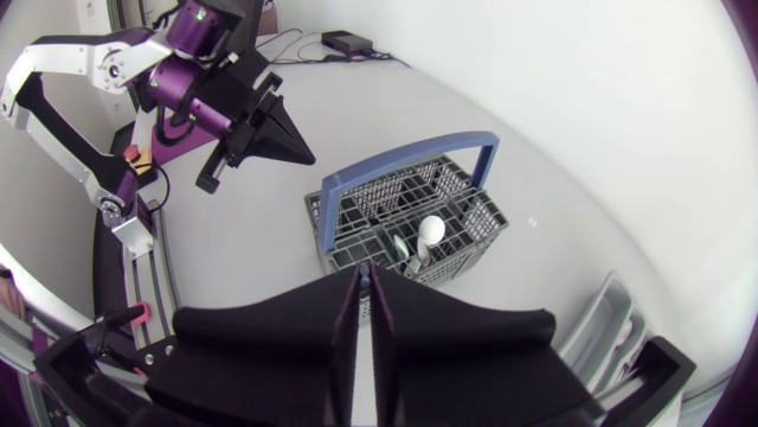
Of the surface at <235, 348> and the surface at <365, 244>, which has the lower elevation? The surface at <365, 244>.
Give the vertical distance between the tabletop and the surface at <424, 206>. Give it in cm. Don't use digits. Twelve centimetres.
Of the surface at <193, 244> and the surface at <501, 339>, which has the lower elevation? The surface at <193, 244>.
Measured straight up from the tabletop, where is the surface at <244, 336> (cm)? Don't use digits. Thirty-two centimetres.
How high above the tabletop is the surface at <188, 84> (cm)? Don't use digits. Twenty-seven centimetres.
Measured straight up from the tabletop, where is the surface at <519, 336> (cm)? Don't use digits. Thirty-two centimetres.
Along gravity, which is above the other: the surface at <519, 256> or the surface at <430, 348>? The surface at <430, 348>.
